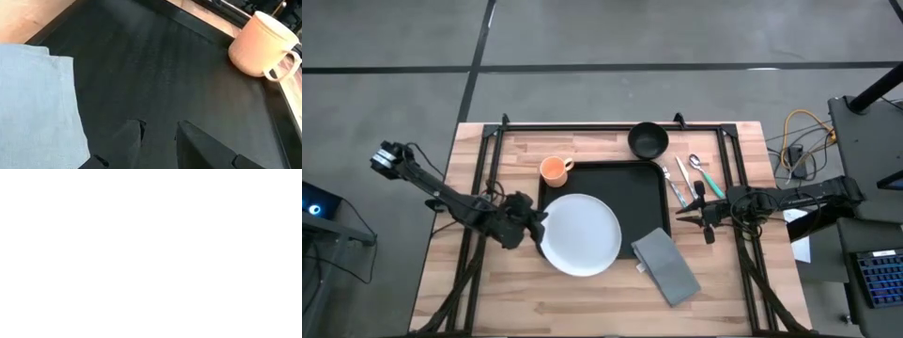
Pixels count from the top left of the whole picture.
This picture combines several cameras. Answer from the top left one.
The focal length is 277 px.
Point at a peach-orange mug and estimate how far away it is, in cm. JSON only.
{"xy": [262, 46], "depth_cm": 44.3}
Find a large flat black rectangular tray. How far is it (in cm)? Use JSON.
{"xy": [165, 64], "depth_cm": 38.2}
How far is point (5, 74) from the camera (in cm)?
22.3
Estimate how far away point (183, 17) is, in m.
0.514
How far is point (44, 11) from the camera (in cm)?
34.4
